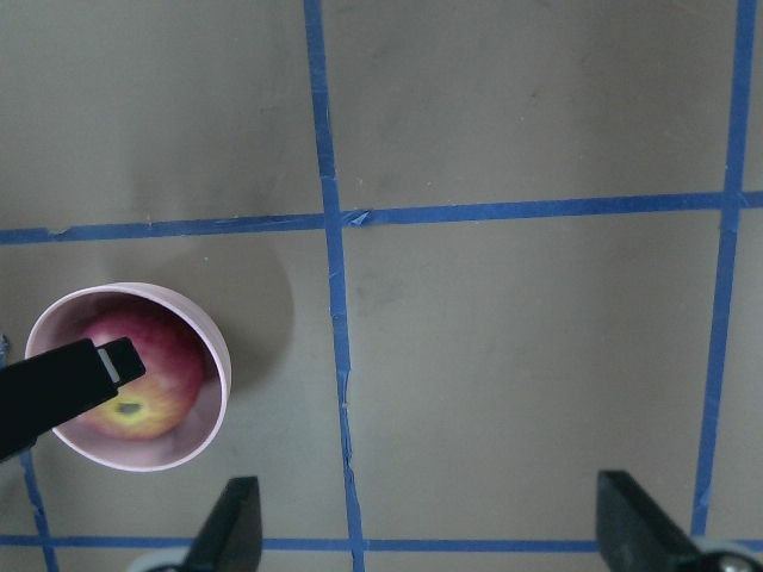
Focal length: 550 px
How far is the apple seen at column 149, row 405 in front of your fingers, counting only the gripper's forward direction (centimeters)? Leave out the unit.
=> 14.6
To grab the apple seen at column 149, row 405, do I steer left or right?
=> left
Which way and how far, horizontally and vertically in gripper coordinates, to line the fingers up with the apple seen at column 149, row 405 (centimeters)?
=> left: 14.4; down: 2.4
